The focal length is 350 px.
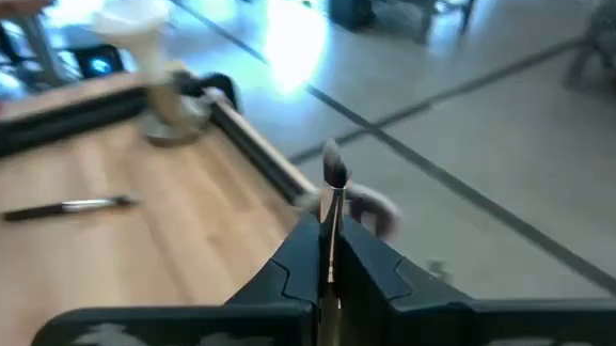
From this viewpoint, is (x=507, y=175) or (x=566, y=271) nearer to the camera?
(x=566, y=271)

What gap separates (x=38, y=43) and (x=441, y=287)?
1628 millimetres

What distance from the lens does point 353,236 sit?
88 millimetres

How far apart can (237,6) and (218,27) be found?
2.158ft

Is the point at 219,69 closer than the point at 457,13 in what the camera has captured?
Yes

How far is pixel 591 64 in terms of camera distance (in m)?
2.592

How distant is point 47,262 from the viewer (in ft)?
1.087

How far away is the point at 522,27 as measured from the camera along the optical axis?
3211 millimetres

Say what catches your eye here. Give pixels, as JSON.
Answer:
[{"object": "slim brush", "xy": [333, 182]}]

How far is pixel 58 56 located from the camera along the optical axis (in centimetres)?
136.4

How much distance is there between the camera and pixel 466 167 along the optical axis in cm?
175.2

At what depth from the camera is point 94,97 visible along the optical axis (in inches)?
21.52

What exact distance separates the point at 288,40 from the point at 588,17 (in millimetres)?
2873

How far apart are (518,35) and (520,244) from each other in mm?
2438

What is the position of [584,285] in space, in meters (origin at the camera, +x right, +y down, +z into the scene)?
(0.990, 0.404, 1.257)

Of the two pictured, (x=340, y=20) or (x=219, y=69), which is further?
(x=340, y=20)

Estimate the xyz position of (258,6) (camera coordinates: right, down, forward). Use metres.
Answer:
(-0.541, -1.823, 3.790)

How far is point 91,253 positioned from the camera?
33.9cm
